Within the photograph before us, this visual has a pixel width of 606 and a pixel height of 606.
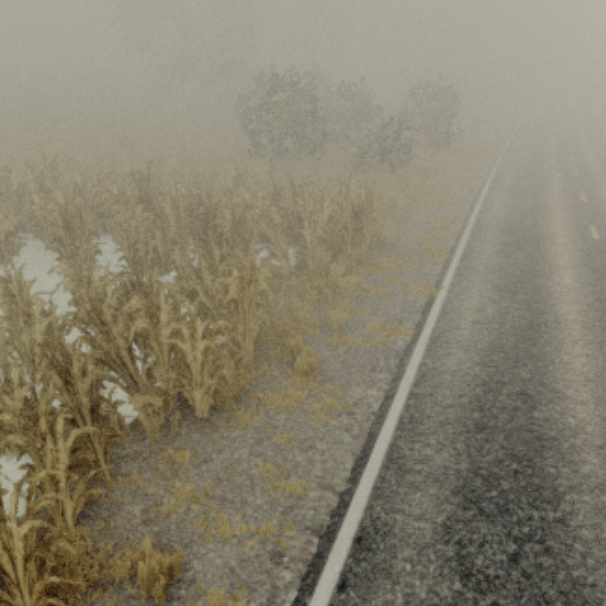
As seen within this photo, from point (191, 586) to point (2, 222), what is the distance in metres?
11.3

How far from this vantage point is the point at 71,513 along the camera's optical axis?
5.97 m

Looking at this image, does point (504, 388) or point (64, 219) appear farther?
point (64, 219)

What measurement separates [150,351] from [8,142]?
78.0 ft

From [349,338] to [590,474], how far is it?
16.1 ft

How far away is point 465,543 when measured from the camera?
5.97 metres

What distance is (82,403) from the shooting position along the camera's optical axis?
665 cm

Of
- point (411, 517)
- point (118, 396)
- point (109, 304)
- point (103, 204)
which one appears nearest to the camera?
point (411, 517)

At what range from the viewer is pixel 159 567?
5.36 metres

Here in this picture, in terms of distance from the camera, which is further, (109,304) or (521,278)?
(521,278)

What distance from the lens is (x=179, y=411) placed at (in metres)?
8.49

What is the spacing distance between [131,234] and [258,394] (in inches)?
286

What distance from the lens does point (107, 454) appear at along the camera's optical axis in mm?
6810

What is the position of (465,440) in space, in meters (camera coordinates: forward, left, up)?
(7.83, -2.17, -1.88)

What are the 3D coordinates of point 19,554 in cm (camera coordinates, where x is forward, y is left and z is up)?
(447, 227, -201)

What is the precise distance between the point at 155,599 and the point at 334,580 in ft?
5.61

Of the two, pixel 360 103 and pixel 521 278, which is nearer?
pixel 521 278

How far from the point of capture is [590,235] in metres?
18.5

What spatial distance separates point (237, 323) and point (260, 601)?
521 cm

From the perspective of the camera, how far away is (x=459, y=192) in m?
24.9

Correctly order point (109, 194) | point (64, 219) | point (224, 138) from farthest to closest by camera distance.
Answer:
point (224, 138), point (109, 194), point (64, 219)
